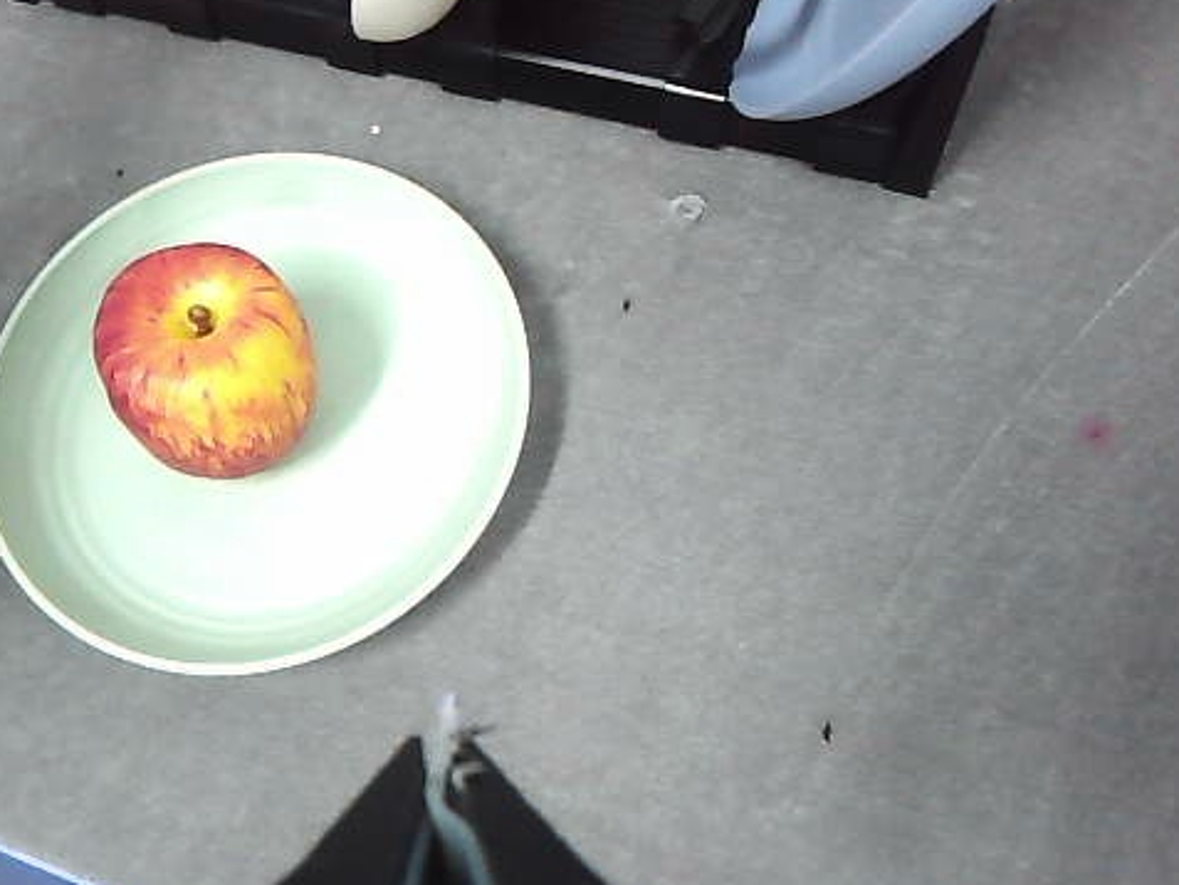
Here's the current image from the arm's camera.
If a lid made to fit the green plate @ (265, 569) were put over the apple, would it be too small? no
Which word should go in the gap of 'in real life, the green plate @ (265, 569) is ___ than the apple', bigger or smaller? bigger
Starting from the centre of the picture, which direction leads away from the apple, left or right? right
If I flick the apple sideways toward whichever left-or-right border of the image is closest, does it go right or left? left
